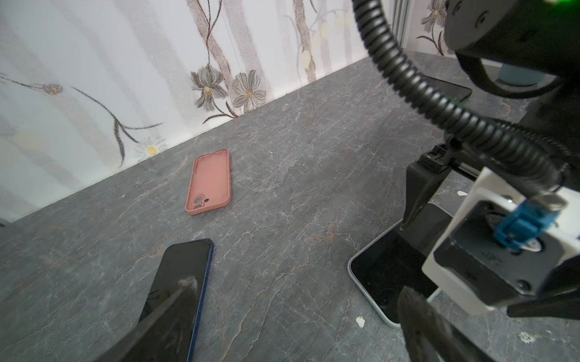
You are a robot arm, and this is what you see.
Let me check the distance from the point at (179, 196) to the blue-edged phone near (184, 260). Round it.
about 14 cm
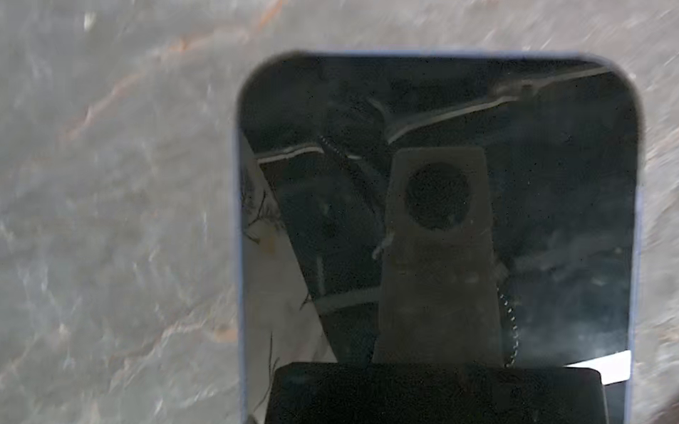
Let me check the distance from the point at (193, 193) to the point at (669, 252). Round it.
about 25 cm
